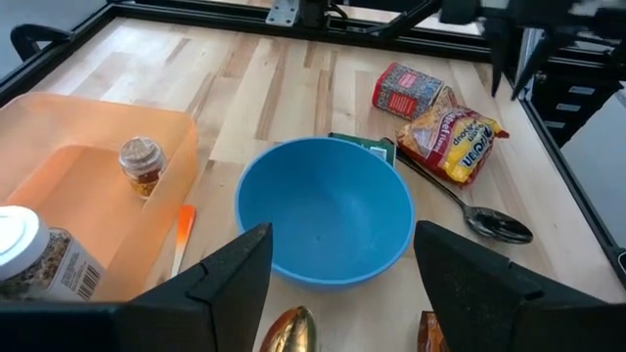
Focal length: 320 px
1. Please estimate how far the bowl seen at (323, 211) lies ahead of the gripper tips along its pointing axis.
20.2 centimeters.
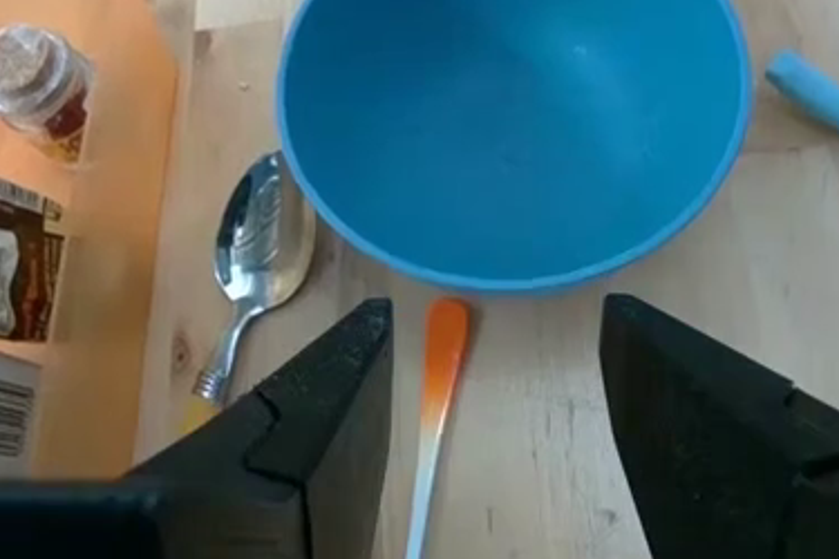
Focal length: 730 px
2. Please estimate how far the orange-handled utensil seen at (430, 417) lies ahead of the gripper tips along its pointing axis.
11.7 centimeters.
